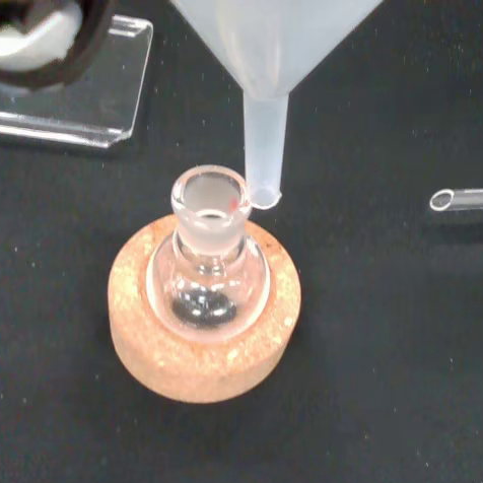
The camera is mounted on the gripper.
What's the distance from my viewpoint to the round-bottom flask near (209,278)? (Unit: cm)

23.1

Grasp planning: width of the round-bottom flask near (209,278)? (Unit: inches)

1.7

